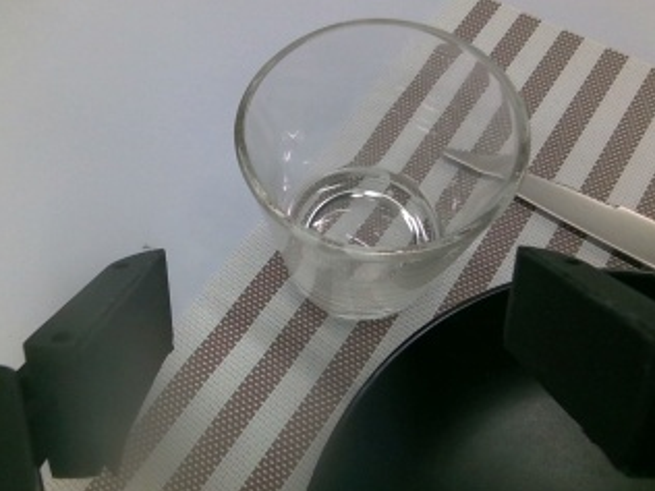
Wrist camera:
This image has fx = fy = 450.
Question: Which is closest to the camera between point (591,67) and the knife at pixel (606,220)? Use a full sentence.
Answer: Checking point (591,67) against the knife at pixel (606,220), the one with less depth is the knife at pixel (606,220).

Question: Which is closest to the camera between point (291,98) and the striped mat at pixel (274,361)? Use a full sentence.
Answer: Checking point (291,98) against the striped mat at pixel (274,361), the one with less depth is point (291,98).

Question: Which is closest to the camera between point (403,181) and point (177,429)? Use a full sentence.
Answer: Checking point (403,181) against point (177,429), the one with less depth is point (177,429).

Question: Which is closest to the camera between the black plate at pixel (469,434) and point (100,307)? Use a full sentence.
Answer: Checking the black plate at pixel (469,434) against point (100,307), the one with less depth is point (100,307).

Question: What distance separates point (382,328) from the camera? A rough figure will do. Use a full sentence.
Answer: From the lens, point (382,328) is about 0.18 m away.

